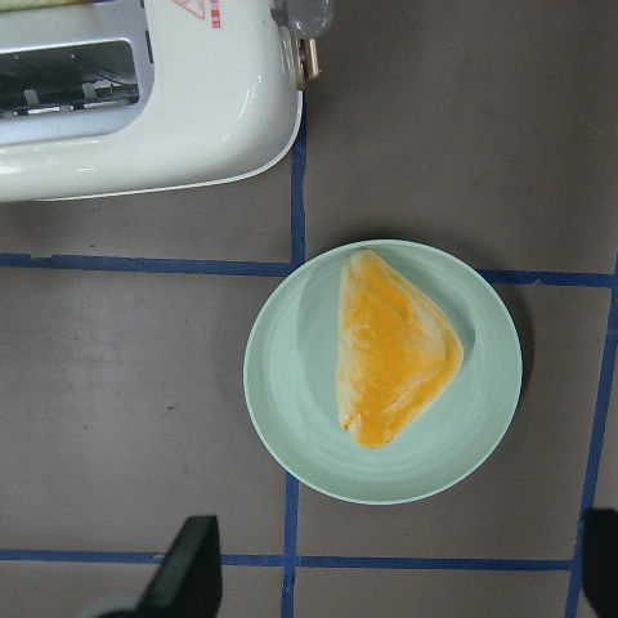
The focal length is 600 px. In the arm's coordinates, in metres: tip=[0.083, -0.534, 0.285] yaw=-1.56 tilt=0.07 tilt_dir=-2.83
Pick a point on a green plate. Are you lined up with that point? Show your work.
Green plate: pixel (294, 335)
Where the gripper would land: (364, 340)
Offset right in the picture ≈ -0.050 m
Offset up in the picture ≈ -0.004 m
Picture right, in the arm's axes = (cos(yaw), sin(yaw)) = (cos(-1.56), sin(-1.56)) = (0.011, -1.000)
Picture up, in the arm's axes = (-sin(yaw), cos(yaw)) = (1.000, 0.011)
Move = offset right × picture right + offset up × picture up = -0.050 × (0.011, -1.000) + (-0.004) × (1.000, 0.011) = (-0.005, 0.050) m
Goal = tip + move = (0.083, -0.534) + (-0.005, 0.050) = (0.078, -0.484) m
Length of the move = √((-0.005)² + 0.050²) = 0.050 m
Lined up (within 0.02 m)? 0.050 ≥ 0.02, so no
